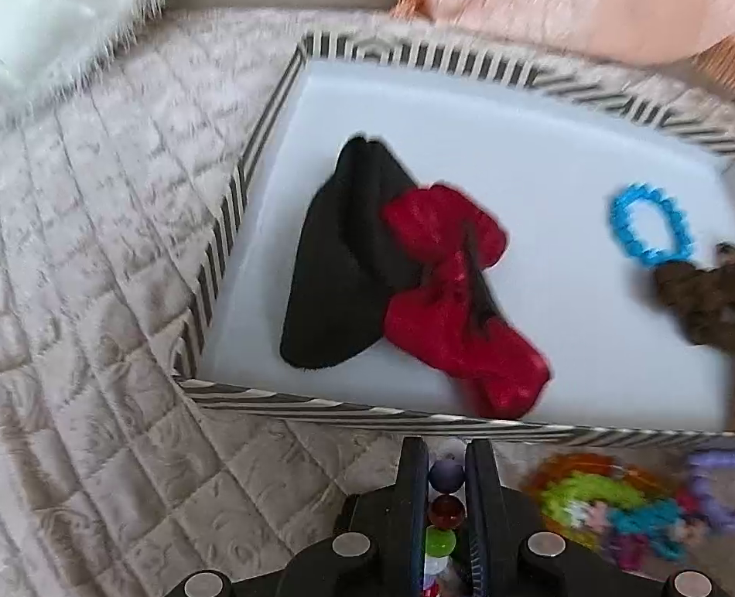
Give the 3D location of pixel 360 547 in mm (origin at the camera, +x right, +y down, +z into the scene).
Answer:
(-2, 42, 73)

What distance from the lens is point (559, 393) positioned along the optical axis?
0.643 ft

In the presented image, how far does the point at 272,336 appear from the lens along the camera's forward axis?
204 millimetres

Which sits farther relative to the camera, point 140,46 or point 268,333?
point 140,46

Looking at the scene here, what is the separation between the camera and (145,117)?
0.281 meters

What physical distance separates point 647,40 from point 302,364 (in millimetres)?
394

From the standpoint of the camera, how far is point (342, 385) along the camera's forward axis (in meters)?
0.193

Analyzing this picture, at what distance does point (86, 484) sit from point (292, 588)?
0.507 ft

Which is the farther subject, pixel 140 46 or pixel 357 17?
pixel 357 17

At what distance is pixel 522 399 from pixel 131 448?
163 millimetres

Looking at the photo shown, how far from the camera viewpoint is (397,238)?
0.195m

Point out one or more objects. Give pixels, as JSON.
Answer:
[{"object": "beaded bracelet", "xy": [445, 532]}]

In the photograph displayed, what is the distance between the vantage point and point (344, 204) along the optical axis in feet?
0.644

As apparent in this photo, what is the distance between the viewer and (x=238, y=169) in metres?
0.203

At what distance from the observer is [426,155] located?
0.262 m

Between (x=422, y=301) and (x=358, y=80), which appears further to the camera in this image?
(x=358, y=80)

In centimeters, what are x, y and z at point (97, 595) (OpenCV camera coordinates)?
(-11.4, 11.2, 14.1)

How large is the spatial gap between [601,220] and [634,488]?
152mm
